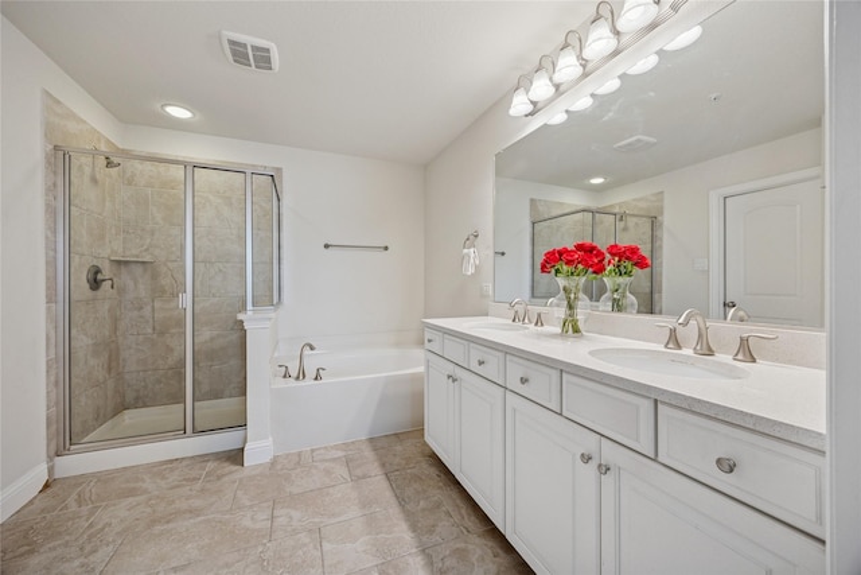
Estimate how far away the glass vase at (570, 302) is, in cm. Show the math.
Edges: (567, 276), (569, 336)
Real span ~ 27.7 cm
Span in the image = sqrt((569 - 567)**2 + (336 - 276)**2) = 60 px
Focal length ~ 330 px
Distance from the camera = focal length * real span / span in the image = 330 * 27.7 / 60 = 152.3 cm
